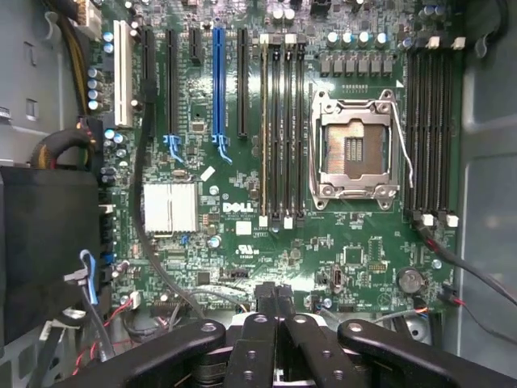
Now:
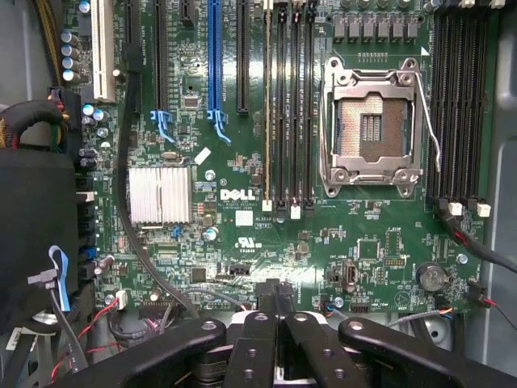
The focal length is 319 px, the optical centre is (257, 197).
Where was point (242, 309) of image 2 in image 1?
[242, 308]
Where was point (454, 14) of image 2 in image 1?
[423, 53]
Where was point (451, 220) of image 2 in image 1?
[424, 229]
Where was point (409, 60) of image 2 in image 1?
[386, 91]
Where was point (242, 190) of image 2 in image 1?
[242, 203]
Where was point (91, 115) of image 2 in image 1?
[112, 139]
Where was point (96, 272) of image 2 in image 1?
[114, 275]
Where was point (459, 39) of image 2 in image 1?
[428, 73]
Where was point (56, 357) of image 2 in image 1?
[79, 349]
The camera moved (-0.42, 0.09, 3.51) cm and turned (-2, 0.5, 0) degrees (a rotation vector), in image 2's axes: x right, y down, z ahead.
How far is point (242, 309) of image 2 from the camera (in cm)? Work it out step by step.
In image 1: (242, 308)
Lens distortion: small
Without the rotation = (242, 308) rotated by (2, -0.5, 0) degrees = (239, 296)
Shift in y = 296 − 309 = -13 px
Pixels from centre = 296 − 197 = 99 px
Depth = (focal length × move down − pixels from centre × move ahead) / shift = (319 × 0.09 − 99 × 3.51) / (-13) = (28.71 − 347.49) / (-13) = -318.78 / (-13) = 24.5 cm
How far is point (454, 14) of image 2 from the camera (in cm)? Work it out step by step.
In image 1: (423, 53)
Lens distortion: small
Without the rotation = (423, 53) rotated by (2, -0.5, 0) degrees = (422, 40)
Shift in x = 422 − 454 = -32 px
Pixels from centre = 422 − 257 = 165 px
Depth = (focal length × move right − pixels from centre × move ahead) / shift = (319 × (-0.42) − 165 × 3.51) / (-32) = (-133.98 − 579.15) / (-32) = -713.13 / (-32) = 22.3 cm
